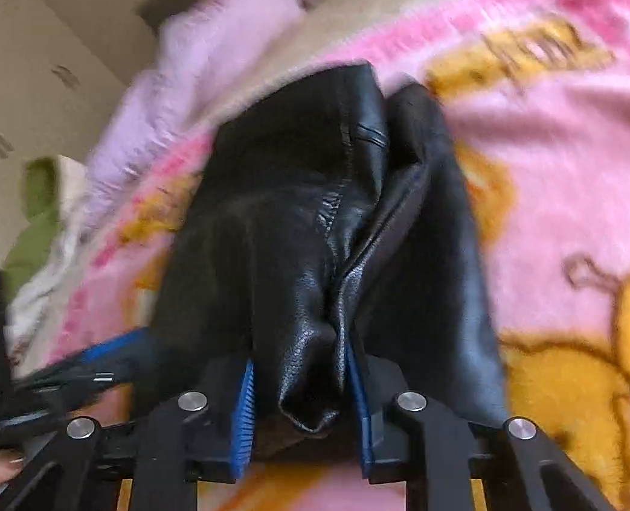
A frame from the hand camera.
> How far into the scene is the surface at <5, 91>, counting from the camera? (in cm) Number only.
169.3
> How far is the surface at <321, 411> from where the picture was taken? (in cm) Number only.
11.4
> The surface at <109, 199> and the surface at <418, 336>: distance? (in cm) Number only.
104.8
